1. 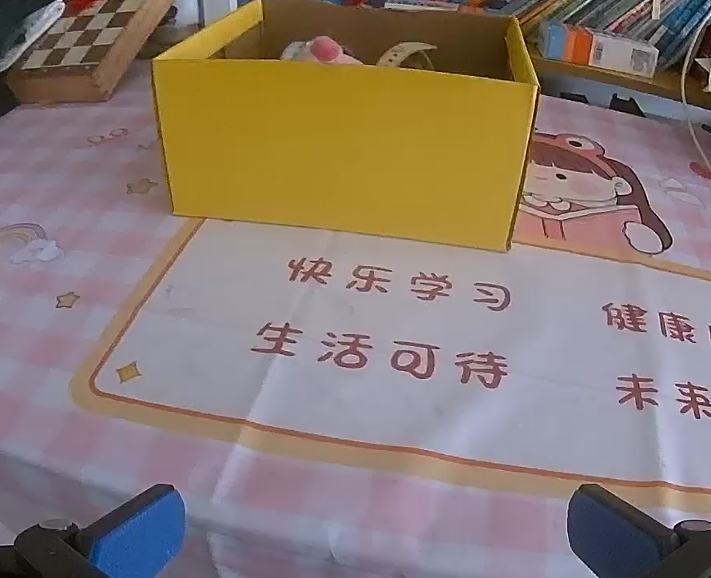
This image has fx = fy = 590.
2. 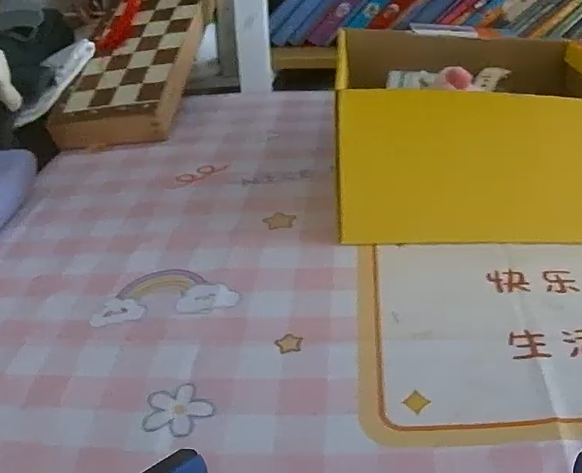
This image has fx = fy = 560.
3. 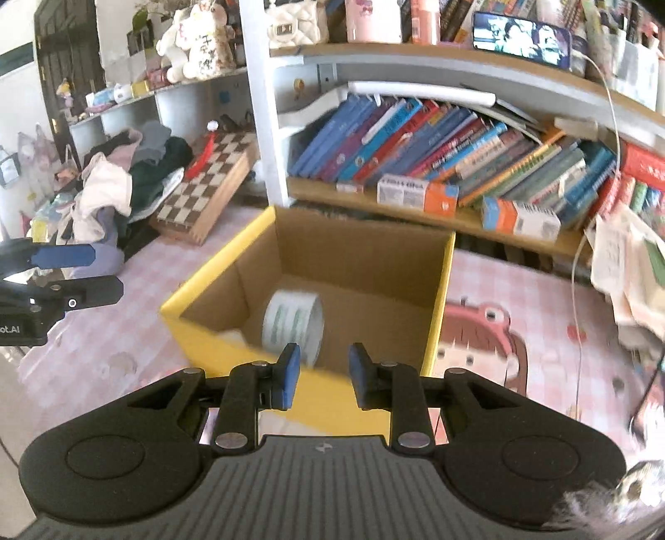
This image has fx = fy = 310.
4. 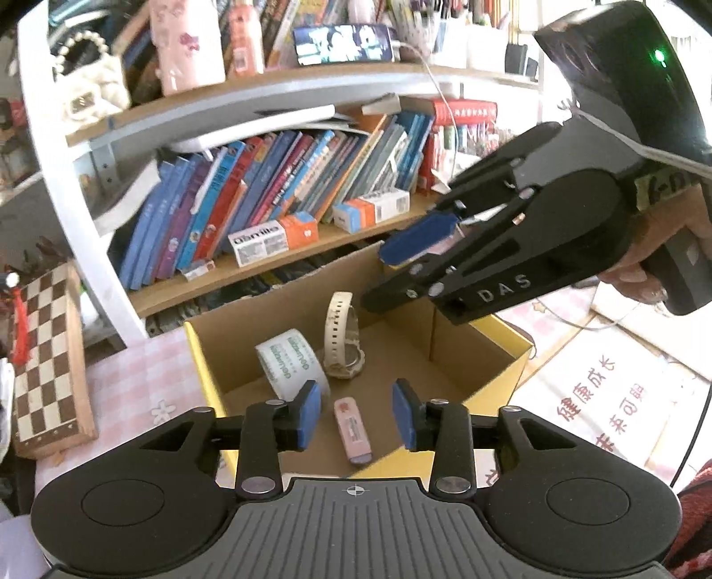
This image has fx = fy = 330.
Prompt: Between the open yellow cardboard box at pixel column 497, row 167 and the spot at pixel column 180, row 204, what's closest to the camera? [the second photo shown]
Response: the open yellow cardboard box at pixel column 497, row 167

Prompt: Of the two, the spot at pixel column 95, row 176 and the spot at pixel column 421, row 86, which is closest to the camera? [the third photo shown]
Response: the spot at pixel column 421, row 86

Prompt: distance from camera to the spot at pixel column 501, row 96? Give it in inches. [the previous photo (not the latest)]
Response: 18.8 inches

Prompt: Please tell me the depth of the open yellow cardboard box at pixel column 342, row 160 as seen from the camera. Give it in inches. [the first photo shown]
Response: 14.3 inches

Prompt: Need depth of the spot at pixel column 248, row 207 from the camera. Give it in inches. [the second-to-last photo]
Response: 26.0 inches

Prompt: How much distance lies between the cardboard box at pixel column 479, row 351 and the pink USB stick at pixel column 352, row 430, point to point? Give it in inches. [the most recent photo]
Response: 5.5 inches

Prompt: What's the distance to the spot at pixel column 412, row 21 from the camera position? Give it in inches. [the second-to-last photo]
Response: 12.9 inches

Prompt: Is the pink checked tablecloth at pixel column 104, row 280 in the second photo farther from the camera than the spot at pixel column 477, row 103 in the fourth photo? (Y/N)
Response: N

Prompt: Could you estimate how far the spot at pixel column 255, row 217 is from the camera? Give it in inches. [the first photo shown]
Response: 15.9 inches

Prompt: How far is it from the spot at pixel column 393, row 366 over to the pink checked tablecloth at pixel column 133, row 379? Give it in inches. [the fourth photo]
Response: 14.1 inches

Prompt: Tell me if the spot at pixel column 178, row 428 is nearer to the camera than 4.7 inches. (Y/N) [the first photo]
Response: N

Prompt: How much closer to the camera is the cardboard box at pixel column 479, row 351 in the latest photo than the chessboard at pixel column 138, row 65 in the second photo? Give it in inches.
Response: 13.2 inches

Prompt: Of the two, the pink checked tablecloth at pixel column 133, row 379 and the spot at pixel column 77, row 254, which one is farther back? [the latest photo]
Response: the pink checked tablecloth at pixel column 133, row 379

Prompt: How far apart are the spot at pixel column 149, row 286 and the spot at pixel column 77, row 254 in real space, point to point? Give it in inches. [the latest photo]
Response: 6.7 inches

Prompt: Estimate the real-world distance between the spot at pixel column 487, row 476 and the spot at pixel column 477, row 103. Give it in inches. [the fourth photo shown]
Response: 29.6 inches

